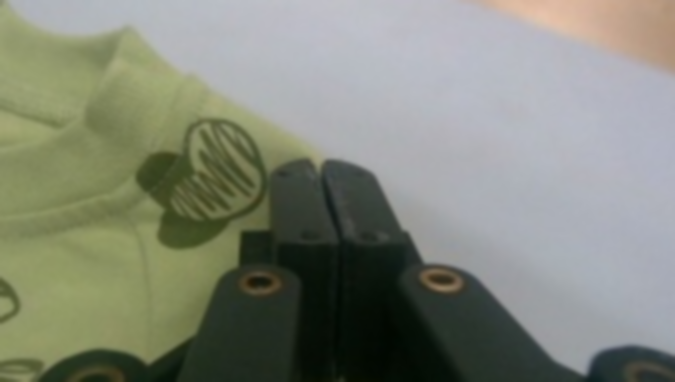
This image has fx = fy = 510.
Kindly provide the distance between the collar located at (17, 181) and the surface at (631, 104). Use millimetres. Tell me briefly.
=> About 270 mm apart.
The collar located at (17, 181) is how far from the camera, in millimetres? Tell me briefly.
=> Close to 166 mm.
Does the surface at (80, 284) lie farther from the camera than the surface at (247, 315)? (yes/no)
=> yes
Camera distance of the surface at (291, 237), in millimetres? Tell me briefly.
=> Its depth is about 88 mm.
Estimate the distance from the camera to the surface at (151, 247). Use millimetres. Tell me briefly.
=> Maybe 163 mm.
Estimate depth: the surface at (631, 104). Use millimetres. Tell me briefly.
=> 261 mm, roughly.
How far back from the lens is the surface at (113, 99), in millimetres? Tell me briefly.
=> That's 169 mm.
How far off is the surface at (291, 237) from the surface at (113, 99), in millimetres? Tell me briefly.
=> They're about 113 mm apart.
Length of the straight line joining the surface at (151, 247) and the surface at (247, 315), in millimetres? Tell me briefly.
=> Close to 107 mm.
